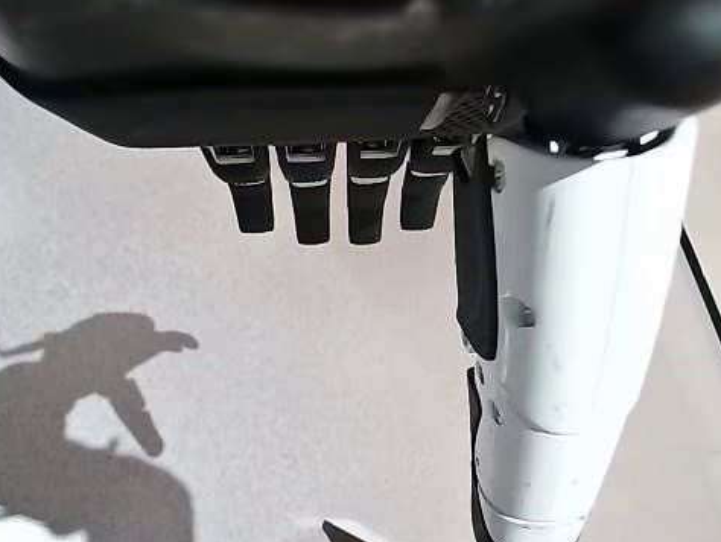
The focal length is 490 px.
Which is closer: the spot at pixel (712, 296), the spot at pixel (28, 481)?
A) the spot at pixel (712, 296)
B) the spot at pixel (28, 481)
B
Which object lies further away from the lens, the spot at pixel (92, 538) or the spot at pixel (276, 393)?
A) the spot at pixel (92, 538)
B) the spot at pixel (276, 393)
B
Is the spot at pixel (20, 521) in excess of 960 mm from the lens?
A) No
B) Yes
A
does the camera sit more than 1000 mm from the spot at pixel (134, 283)
A) Yes
B) No
B
Could you estimate how far the spot at pixel (96, 320) is from the camera?
A) 296 mm
B) 1027 mm
C) 1912 mm
D) 552 mm
D
